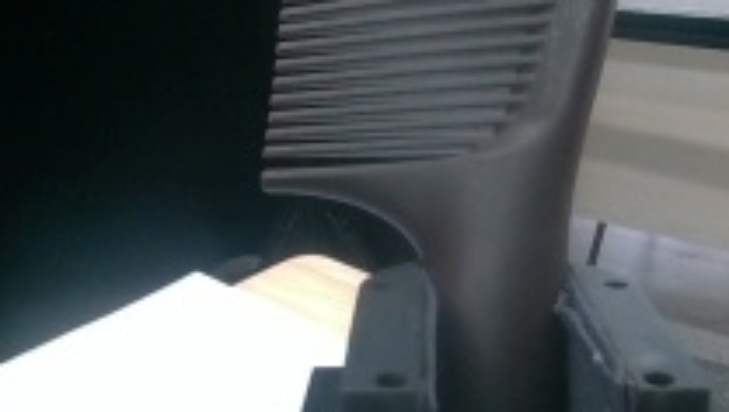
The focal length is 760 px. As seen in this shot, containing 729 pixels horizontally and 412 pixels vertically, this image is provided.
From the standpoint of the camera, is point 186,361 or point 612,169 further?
point 612,169

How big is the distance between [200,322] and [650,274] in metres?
1.632

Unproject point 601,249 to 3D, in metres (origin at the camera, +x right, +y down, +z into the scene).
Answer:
(0.658, 0.120, 2.052)

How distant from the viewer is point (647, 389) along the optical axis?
2.82 inches

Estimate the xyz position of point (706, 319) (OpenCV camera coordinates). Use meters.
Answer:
(0.791, 0.260, 1.677)

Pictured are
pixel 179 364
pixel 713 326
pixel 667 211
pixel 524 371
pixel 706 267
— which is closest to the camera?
pixel 524 371

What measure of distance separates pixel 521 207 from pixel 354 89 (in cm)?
3.1

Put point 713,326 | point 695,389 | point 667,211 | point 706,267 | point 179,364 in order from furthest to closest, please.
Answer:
1. point 706,267
2. point 713,326
3. point 667,211
4. point 179,364
5. point 695,389

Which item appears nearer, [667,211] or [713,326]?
[667,211]

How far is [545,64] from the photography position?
0.094 metres

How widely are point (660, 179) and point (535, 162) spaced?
1481mm

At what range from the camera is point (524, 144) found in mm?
94

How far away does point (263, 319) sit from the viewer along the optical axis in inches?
19.79

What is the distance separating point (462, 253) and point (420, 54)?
2.8 centimetres

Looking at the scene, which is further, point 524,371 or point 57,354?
point 57,354

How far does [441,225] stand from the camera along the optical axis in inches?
3.80

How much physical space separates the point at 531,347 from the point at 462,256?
0.015m

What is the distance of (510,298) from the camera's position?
94 millimetres

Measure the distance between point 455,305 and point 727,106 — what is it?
139.2 cm

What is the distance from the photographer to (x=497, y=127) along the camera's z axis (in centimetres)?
9.5

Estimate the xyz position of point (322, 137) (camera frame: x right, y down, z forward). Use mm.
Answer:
(-6, -10, 112)

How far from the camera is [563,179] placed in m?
0.096

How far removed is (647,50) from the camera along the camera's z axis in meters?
1.397
